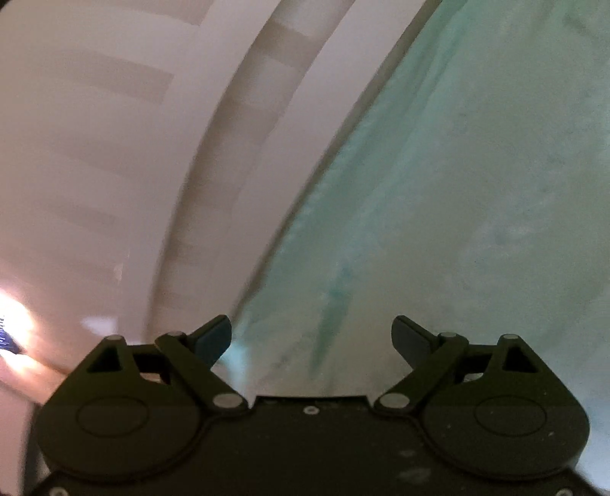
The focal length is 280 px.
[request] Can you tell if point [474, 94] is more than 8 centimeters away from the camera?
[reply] Yes
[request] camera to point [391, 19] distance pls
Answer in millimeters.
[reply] Depth: 263 millimeters.
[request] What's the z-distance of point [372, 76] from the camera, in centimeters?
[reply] I'd estimate 32.2 centimeters.
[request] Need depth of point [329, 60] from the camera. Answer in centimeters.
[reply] I'd estimate 30.4 centimeters.
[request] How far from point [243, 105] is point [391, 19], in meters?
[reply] Straight line: 0.240 meters.
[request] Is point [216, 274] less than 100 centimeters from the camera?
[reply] Yes
